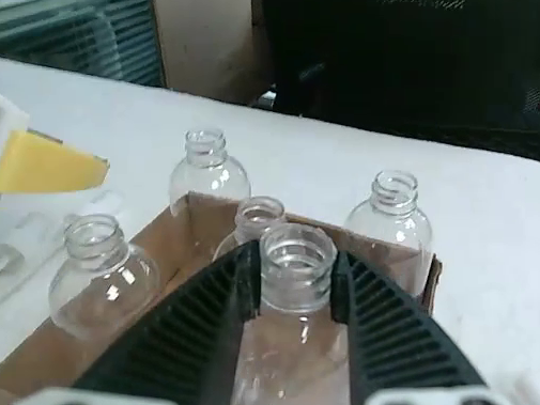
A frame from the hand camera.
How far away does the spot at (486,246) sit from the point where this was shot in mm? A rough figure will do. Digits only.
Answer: 358
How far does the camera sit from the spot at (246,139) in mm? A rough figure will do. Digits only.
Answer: 509
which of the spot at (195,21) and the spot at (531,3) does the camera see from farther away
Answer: spot at (195,21)
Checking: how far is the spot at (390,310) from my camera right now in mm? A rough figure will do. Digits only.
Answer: 105
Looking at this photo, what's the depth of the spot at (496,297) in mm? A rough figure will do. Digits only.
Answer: 316
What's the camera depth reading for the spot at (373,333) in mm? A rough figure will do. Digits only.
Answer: 99
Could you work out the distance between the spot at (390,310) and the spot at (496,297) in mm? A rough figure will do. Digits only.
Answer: 247
